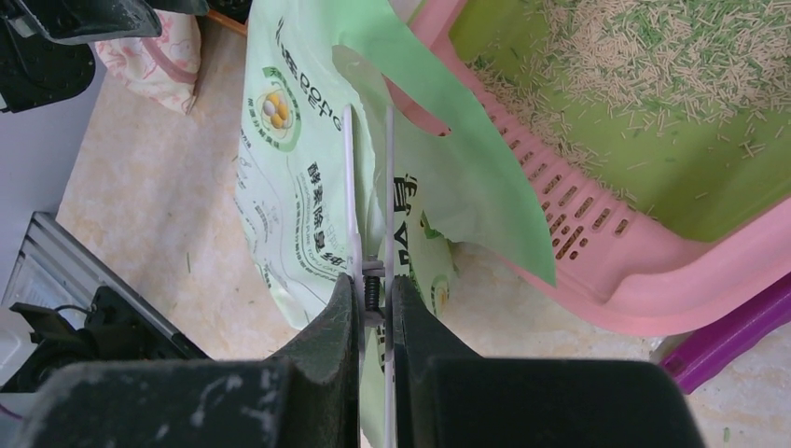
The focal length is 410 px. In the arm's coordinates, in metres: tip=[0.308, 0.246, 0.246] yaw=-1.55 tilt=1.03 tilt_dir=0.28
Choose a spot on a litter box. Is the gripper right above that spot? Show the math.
Litter box: at (658, 273)
Where the gripper would land: (488, 277)
Gap right in the picture: about 0.111 m
Gap up in the picture: about 0.004 m
Picture right, in the arm's axes = (cos(yaw), sin(yaw)) = (cos(-1.55), sin(-1.55)) = (0.021, -1.000)
Picture up, in the arm's axes = (-sin(yaw), cos(yaw)) = (1.000, 0.021)
Move = gap right * picture right + gap up * picture up = 0.111 * (0.021, -1.000) + 0.004 * (1.000, 0.021) = (0.006, -0.111) m
Target = tip + move = (0.308, 0.246) + (0.006, -0.111) = (0.314, 0.135) m
Distance to move = sqrt(0.006^2 + (-0.111)^2) = 0.111 m
Lined up (within 0.02 m)? 0.111 >= 0.02, so no
